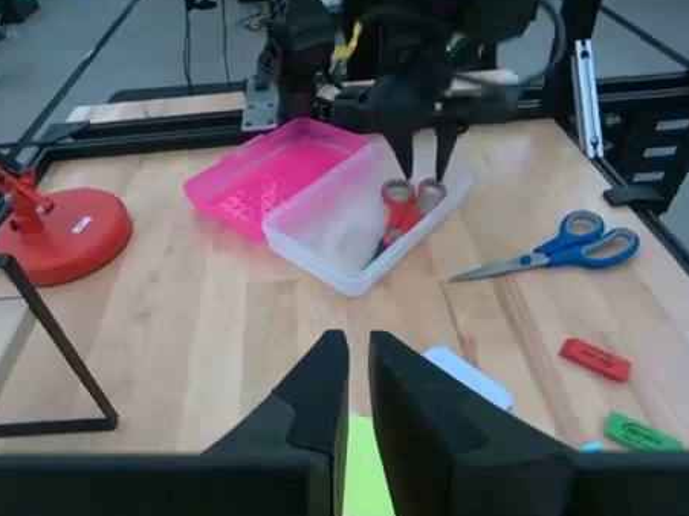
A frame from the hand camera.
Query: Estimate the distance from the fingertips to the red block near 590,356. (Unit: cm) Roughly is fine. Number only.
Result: 36
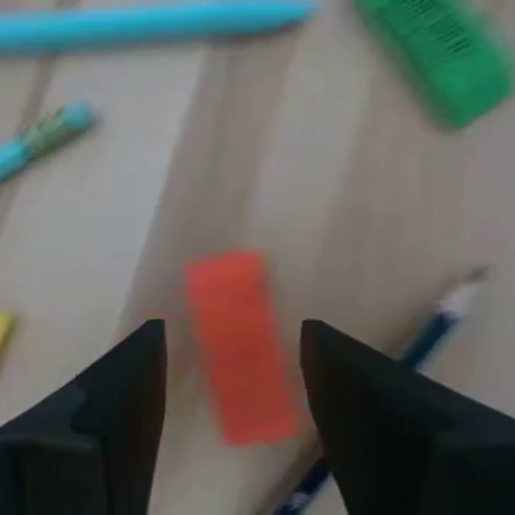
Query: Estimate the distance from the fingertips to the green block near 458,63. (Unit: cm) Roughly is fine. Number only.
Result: 9
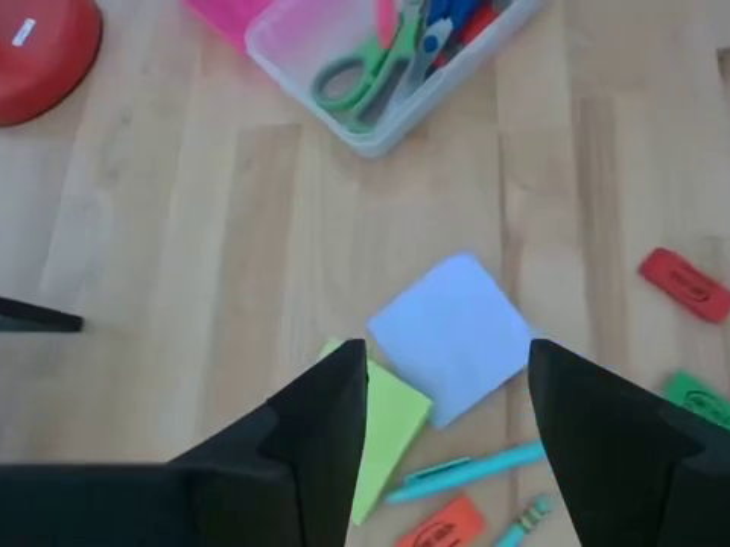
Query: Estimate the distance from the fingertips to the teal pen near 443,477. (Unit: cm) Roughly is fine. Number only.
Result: 18
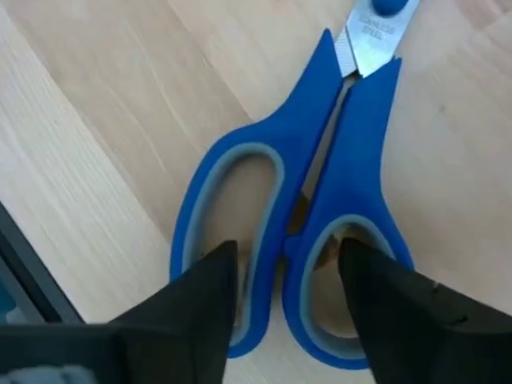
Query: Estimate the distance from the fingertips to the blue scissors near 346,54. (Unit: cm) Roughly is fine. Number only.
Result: 6
